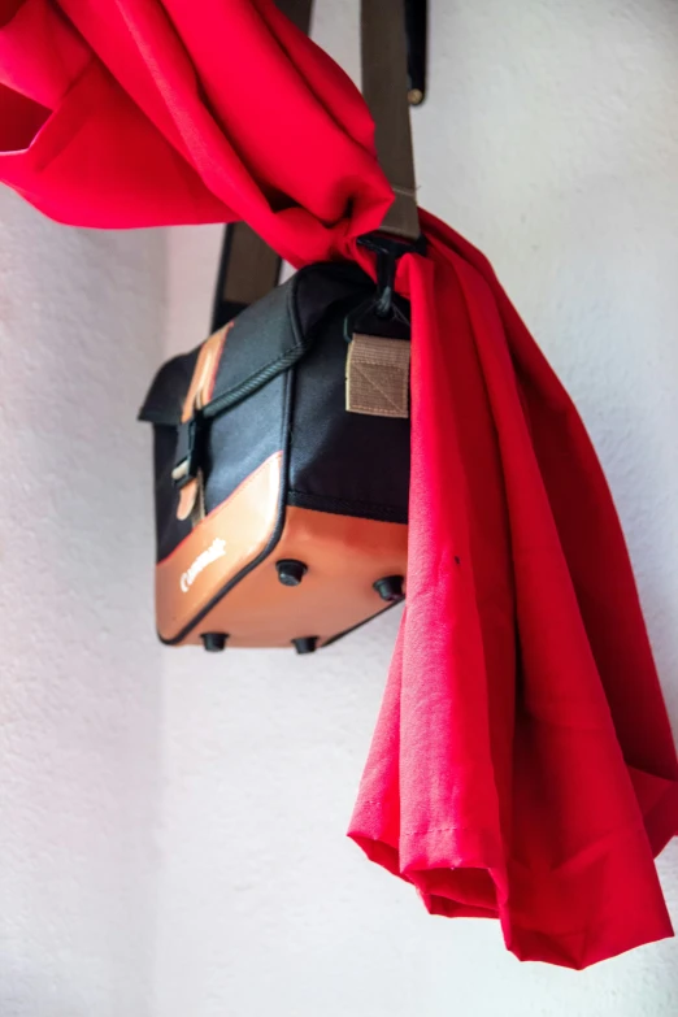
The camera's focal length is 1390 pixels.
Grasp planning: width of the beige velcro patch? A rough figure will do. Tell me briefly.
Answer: About 5 cm across.
